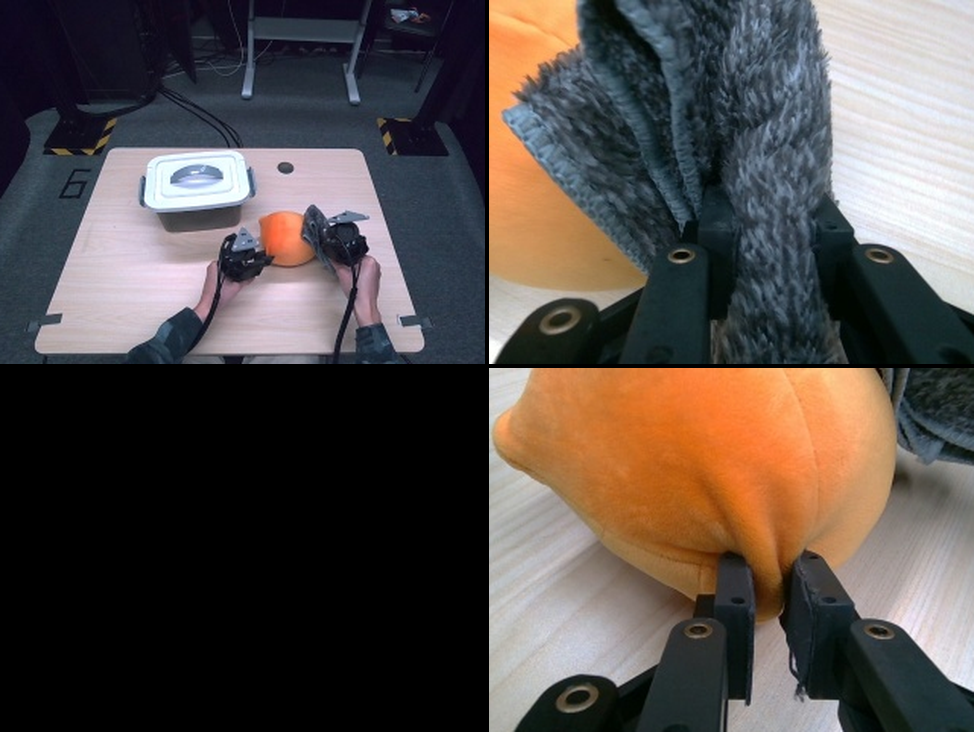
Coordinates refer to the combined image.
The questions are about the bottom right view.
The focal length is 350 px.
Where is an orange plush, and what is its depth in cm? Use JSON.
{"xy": [719, 465], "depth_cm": 9.4}
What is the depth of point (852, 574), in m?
0.172
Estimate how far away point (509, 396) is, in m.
0.223
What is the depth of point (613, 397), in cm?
9.8
